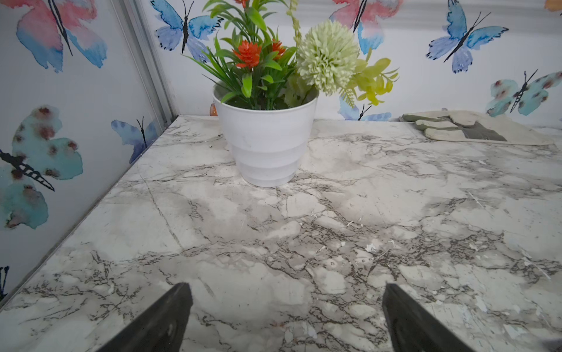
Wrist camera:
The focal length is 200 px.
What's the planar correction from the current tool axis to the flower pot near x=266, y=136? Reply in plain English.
To center the flower pot near x=266, y=136 on the tool axis, the gripper moves 1.8 centimeters to the left and 3.1 centimeters up.
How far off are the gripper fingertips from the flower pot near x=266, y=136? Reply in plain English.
The distance separating the flower pot from the fingertips is 15.2 centimeters.
